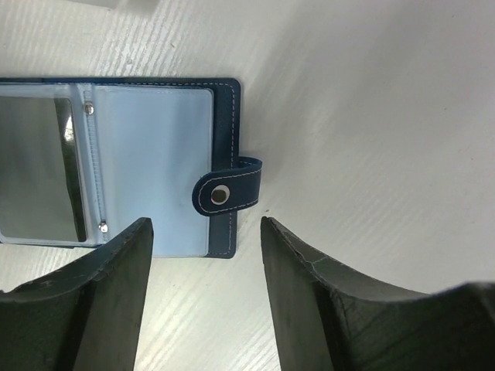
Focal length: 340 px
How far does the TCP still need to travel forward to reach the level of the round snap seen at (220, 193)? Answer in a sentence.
The gripper's remaining advance to be level with the round snap seen at (220, 193) is 1.1 cm.
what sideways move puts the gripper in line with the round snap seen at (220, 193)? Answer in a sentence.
To line the gripper up with the round snap seen at (220, 193), it needs to move 0.7 cm right.
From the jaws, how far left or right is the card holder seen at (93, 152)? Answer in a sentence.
Compared with the fingertips, the card holder sits off to the side by 6.3 cm left.
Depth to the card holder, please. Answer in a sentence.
From the lens, the card holder is about 18.6 cm away.
